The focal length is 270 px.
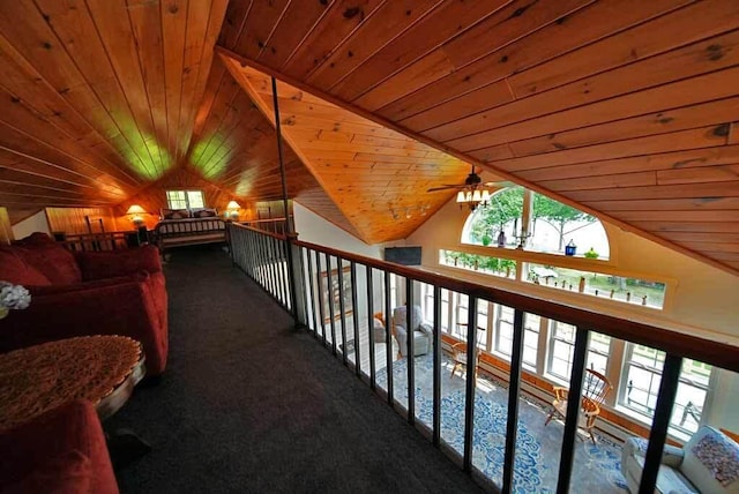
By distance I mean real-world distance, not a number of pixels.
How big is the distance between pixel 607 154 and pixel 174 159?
5942 millimetres

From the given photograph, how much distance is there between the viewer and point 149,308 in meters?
1.50

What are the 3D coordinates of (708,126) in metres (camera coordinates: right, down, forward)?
(1.61, -0.57, 1.30)

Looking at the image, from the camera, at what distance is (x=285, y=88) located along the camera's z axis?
2.41 meters

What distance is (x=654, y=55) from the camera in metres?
1.07

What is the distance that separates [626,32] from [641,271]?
4.31 m

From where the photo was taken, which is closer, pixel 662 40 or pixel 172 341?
pixel 662 40

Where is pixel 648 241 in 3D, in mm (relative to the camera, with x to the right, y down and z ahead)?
(3910, -73, 3828)

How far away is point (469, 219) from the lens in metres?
6.09

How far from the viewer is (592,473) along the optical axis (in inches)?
140

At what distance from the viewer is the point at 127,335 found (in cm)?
144

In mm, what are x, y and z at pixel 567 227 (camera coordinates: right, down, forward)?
(3431, -330, 4730)

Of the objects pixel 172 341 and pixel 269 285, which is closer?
pixel 172 341

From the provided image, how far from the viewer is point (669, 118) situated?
4.30 feet

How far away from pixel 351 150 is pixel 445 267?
4.31m

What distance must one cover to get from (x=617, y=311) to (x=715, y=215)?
113 inches

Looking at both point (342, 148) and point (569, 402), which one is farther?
point (342, 148)

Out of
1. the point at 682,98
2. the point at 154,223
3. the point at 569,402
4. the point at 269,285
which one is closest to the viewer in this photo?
the point at 569,402

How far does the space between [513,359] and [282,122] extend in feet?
9.02

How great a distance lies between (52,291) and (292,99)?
7.12 feet

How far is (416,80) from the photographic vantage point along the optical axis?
1562 mm

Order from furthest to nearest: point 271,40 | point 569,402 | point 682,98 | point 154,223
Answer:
point 154,223
point 271,40
point 682,98
point 569,402

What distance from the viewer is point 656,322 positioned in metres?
3.94
